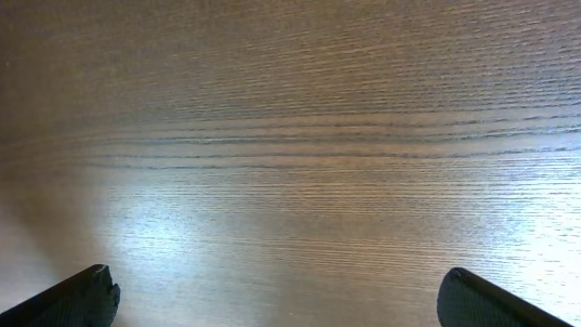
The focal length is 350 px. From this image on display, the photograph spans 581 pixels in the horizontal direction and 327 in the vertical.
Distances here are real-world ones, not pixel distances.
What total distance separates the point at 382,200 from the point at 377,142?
42 millimetres

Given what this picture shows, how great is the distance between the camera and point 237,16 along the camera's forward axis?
21.3cm

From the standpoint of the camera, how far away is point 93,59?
0.254m

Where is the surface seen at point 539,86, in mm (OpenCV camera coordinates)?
(130, -41, 186)

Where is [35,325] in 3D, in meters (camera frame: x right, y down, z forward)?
(-0.047, 0.030, 0.063)

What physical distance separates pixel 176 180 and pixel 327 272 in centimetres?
13.9

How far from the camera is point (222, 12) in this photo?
0.702 feet

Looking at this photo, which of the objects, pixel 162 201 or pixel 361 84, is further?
pixel 162 201

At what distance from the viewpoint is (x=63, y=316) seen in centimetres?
7.2

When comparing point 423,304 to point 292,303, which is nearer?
point 423,304

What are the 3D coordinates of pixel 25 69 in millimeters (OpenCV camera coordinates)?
(-218, -77, 276)

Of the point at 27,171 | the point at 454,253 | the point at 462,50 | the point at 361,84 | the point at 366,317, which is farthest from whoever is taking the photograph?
the point at 27,171

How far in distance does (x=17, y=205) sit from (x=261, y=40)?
323mm

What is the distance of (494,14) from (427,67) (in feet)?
0.129

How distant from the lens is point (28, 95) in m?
0.287

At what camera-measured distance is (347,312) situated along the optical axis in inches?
11.31

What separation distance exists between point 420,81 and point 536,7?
6.2 cm

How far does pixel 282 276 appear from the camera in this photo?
29.1cm

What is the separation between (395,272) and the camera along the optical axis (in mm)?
259

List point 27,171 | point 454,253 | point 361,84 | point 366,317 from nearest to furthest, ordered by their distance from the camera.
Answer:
point 361,84 < point 454,253 < point 366,317 < point 27,171

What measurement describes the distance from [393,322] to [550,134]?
174mm

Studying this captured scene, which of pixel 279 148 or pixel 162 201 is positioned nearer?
pixel 279 148

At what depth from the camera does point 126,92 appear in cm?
25.8
